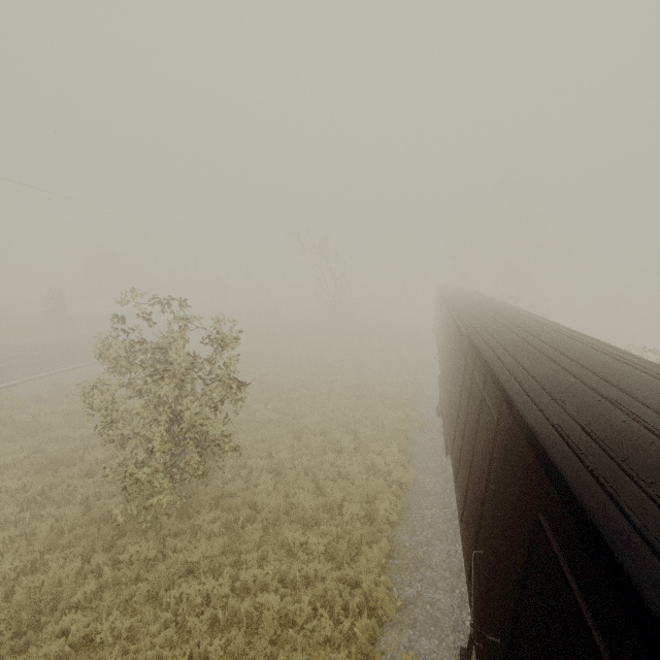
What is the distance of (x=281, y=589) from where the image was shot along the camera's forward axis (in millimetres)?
7016

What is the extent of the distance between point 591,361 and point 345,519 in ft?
22.1

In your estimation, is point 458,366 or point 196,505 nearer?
point 196,505

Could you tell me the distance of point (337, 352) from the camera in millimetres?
26109

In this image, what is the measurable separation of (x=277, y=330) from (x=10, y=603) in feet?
85.3

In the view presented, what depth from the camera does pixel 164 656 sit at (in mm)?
5750

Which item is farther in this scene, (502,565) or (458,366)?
(458,366)

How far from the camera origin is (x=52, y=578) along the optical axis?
6.71 metres

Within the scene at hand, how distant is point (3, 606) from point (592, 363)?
1162 cm

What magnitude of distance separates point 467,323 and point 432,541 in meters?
6.06

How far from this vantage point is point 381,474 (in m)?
11.2

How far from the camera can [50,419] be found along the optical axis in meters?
12.7

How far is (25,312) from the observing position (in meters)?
34.2

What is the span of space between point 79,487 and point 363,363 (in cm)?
1610

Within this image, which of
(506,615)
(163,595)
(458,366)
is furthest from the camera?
(458,366)

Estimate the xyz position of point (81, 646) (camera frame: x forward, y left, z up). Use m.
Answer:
(5.93, 4.46, -5.68)

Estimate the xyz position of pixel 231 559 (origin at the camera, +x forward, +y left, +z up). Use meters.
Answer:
(7.57, 2.26, -5.27)

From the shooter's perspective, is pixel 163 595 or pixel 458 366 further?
pixel 458 366

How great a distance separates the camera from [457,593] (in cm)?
675

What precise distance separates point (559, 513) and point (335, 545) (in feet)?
21.5

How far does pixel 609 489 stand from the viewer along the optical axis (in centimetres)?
241

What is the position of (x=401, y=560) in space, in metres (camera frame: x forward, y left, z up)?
(7.66, -1.66, -5.35)

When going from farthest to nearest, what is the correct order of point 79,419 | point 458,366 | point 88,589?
1. point 79,419
2. point 458,366
3. point 88,589
